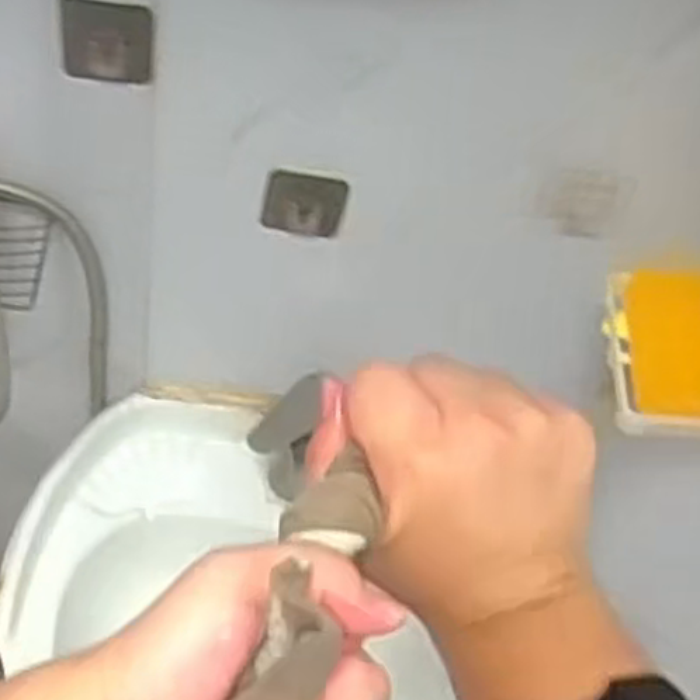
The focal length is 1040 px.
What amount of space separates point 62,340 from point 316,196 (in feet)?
0.883

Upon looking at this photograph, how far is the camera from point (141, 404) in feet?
3.116

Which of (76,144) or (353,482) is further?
(76,144)

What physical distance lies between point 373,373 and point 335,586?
9.3 cm

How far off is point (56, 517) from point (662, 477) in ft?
1.625

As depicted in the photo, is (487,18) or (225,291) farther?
(225,291)

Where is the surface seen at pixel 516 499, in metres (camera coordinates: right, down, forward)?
(0.059, 0.055, 0.389)

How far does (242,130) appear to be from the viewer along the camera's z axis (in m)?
0.715

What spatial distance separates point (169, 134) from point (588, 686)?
1.584ft

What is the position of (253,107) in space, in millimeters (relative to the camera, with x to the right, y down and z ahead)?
(-66, -159, 704)

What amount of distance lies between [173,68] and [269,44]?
0.207 feet

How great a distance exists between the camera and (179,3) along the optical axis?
0.646m

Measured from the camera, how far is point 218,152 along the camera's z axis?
730 millimetres

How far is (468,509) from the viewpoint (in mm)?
384

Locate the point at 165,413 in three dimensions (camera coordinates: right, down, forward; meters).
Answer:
(-0.173, 0.060, 0.957)

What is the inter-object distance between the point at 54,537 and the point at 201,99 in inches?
16.06

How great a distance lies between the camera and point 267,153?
2.383 feet

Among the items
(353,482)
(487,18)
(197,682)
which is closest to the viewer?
(197,682)

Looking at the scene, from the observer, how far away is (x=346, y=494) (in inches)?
14.97

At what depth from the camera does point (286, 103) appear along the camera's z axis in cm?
70.4

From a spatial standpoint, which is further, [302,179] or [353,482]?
[302,179]

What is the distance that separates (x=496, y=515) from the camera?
388 millimetres

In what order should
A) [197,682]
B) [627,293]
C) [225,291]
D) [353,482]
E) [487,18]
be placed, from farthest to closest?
[225,291]
[627,293]
[487,18]
[353,482]
[197,682]
